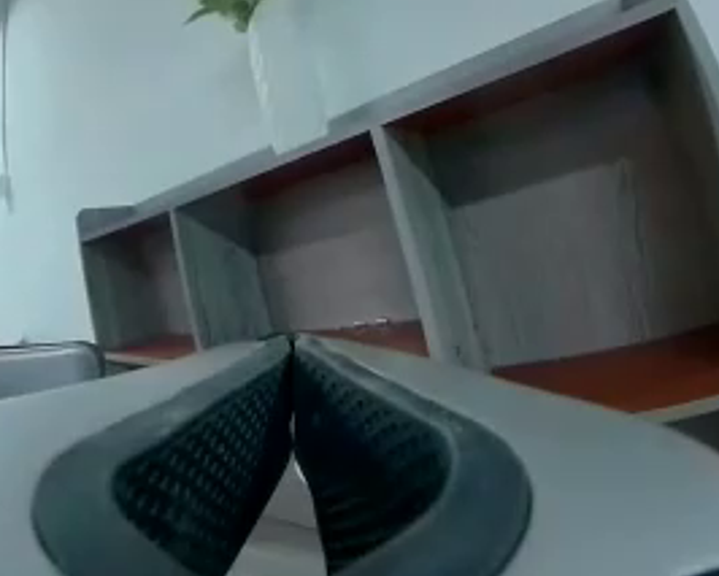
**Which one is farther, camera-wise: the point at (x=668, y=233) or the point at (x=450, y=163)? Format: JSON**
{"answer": "point at (x=450, y=163)"}

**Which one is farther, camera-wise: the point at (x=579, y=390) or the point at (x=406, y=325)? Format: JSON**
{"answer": "point at (x=406, y=325)"}

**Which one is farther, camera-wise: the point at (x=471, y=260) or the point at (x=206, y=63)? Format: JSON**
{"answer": "point at (x=206, y=63)"}

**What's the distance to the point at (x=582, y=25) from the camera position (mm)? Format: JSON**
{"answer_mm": 320}

